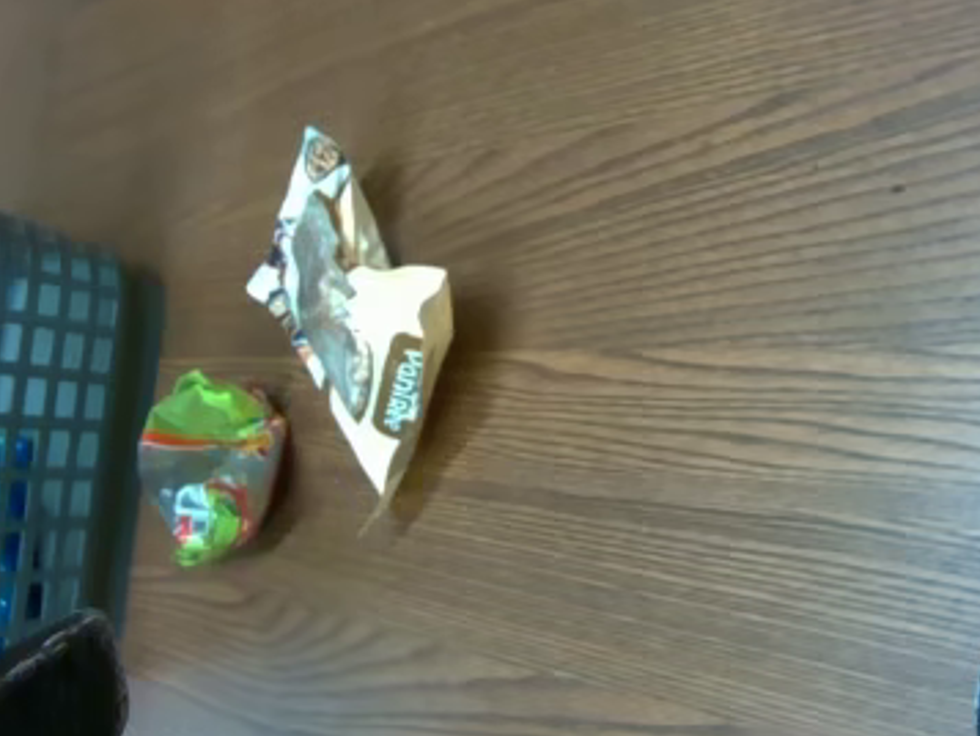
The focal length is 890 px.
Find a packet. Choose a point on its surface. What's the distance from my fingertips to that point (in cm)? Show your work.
Where the fingertips would meet: at (543, 662), depth ~ 9.5 cm
Packet: at (215, 427), depth ~ 58.0 cm
Ahead = object depth - fingertip depth = 58.0 - 9.5 = 48.5 cm
Right of the fingertips ~ -21.5 cm
Down from the fingertips ~ 2.5 cm
Total distance = sqrt(ahead**2 + right**2 + down**2) = sqrt(48.5**2 + (-21.5)**2 + 2.5**2) = 53.1 cm
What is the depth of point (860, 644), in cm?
35.4
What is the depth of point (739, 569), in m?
0.39
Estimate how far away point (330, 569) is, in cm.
55.8
